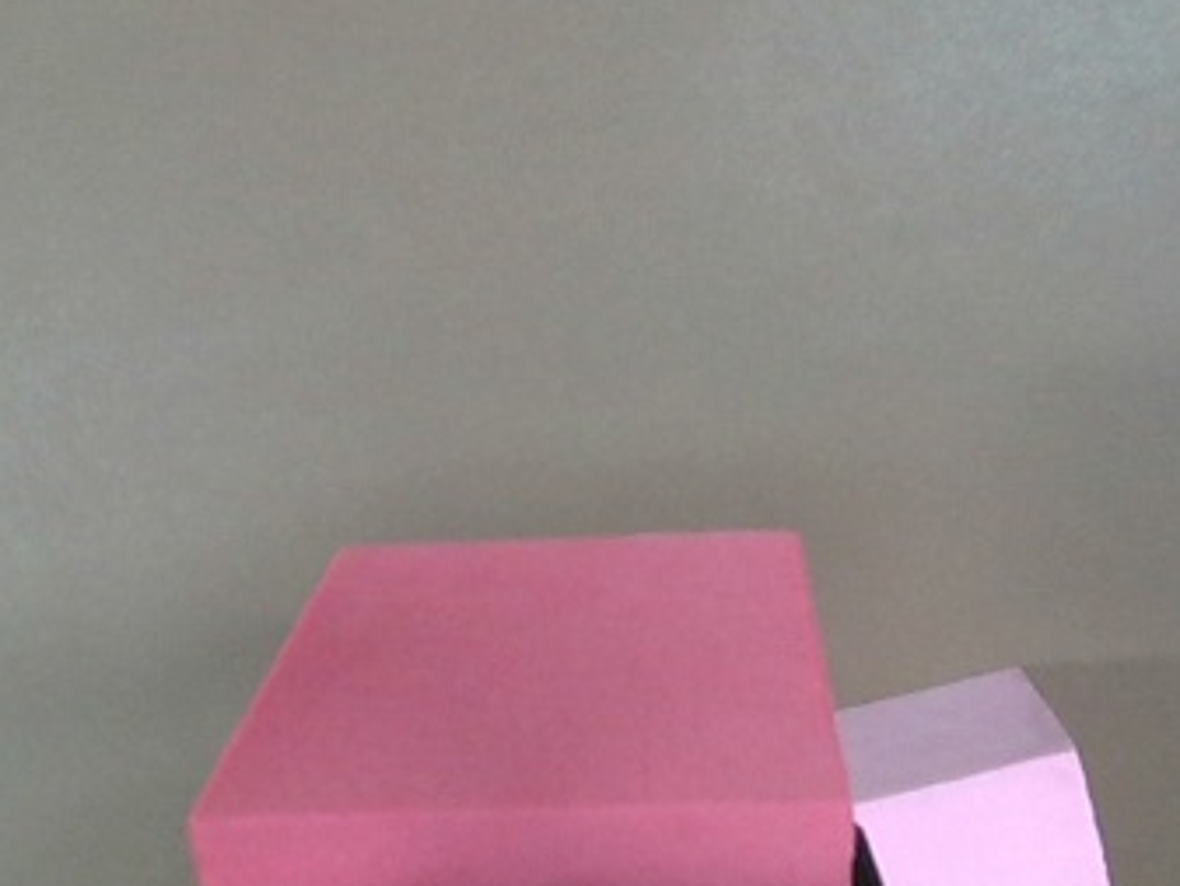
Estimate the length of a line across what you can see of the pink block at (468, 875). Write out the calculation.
Physical size ~ 5.7 cm
Edges: (201, 875), (845, 875)
Apparent size = 845 - 201 = 644 px
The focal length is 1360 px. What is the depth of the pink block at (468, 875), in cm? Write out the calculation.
Depth = focal length * physical size / apparent size = 1360 * 5.7 / 644 = 12.0 cm
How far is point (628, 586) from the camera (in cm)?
16.1
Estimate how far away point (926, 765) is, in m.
0.29
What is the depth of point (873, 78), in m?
0.33
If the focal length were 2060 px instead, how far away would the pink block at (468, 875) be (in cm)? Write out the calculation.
Depth = focal length * physical size / apparent size = 2060 * 5.7 / 644 = 18.2 cm
